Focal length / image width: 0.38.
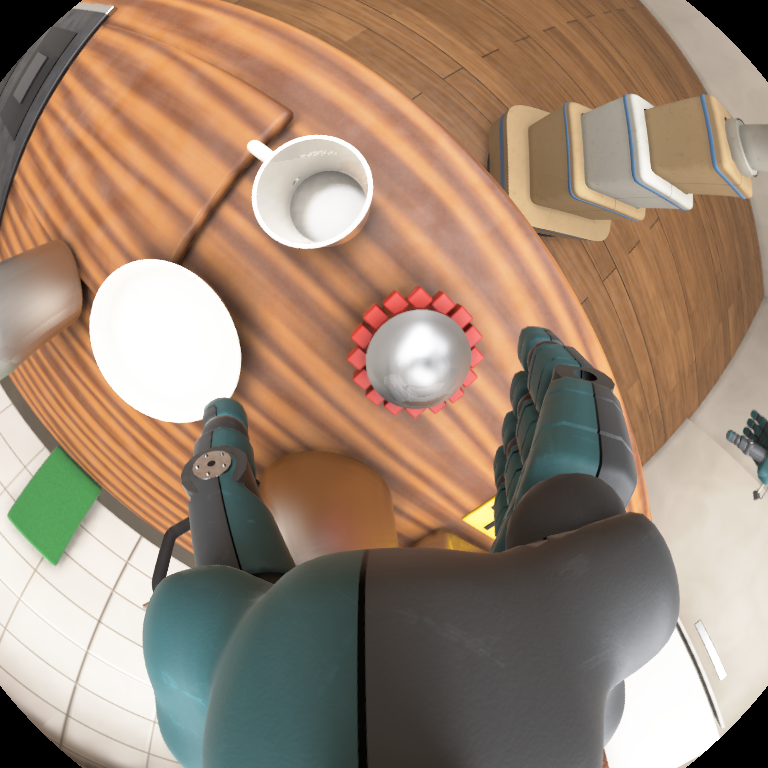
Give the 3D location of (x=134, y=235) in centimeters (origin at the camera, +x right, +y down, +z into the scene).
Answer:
(-26.5, -15.7, 20.4)

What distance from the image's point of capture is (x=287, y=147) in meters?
0.141

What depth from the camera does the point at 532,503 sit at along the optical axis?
0.157ft

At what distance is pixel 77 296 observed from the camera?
0.696ft

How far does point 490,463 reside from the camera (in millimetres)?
371

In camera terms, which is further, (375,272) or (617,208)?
(617,208)

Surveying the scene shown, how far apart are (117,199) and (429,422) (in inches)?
17.80

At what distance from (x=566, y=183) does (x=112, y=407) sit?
115.4 cm

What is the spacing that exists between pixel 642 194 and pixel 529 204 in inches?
17.27

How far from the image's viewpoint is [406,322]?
224 millimetres

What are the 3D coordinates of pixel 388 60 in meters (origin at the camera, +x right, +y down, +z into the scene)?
(0.019, -1.331, 0.680)

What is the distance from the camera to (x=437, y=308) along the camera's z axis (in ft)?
0.767

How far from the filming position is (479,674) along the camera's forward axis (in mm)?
16

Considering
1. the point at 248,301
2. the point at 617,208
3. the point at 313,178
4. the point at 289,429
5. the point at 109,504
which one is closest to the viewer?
the point at 313,178

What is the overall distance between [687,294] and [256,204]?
235.1cm

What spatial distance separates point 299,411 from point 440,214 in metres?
0.254

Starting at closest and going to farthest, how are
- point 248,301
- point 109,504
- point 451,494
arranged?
1. point 248,301
2. point 451,494
3. point 109,504

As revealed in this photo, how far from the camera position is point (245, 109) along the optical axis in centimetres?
16.4

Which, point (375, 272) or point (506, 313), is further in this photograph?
point (506, 313)

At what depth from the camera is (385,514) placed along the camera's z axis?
1.010 feet

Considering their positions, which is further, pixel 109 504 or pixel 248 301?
pixel 109 504

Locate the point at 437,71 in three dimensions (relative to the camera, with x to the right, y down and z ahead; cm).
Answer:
(22.2, -129.4, 70.7)

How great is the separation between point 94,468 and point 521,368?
76.3cm
